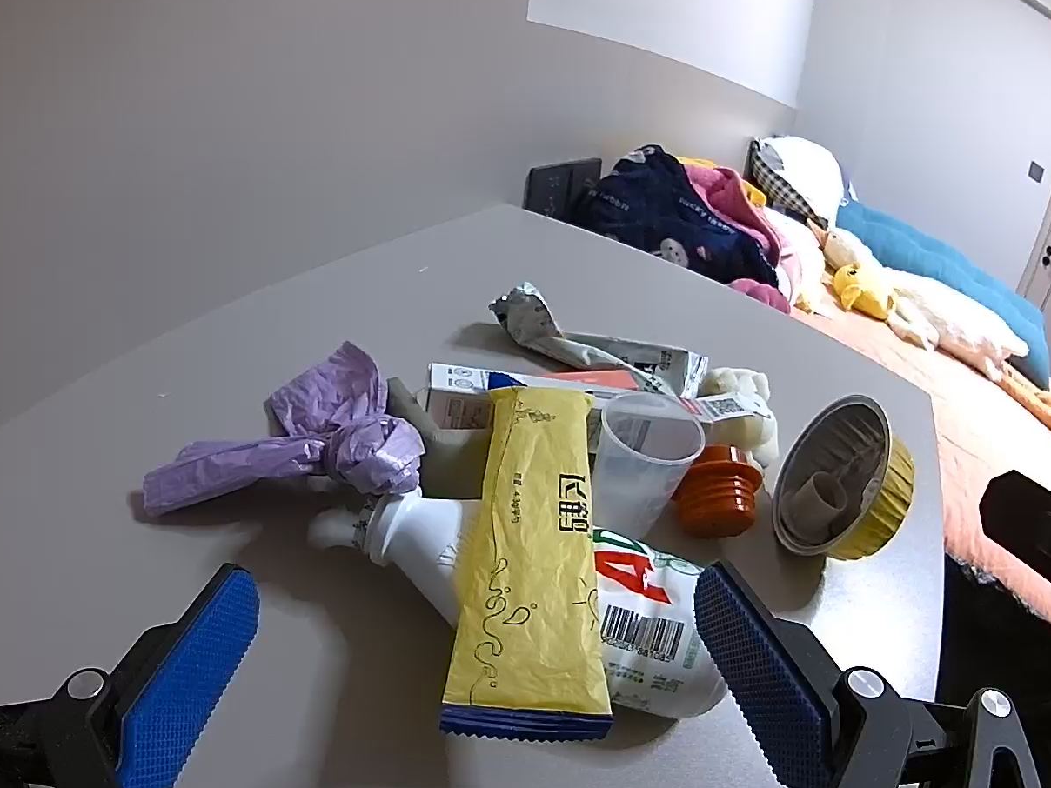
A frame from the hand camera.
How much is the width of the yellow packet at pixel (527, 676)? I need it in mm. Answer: About 44 mm.
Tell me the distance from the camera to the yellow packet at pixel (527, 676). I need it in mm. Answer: About 139 mm.
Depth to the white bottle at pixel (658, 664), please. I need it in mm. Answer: About 155 mm.
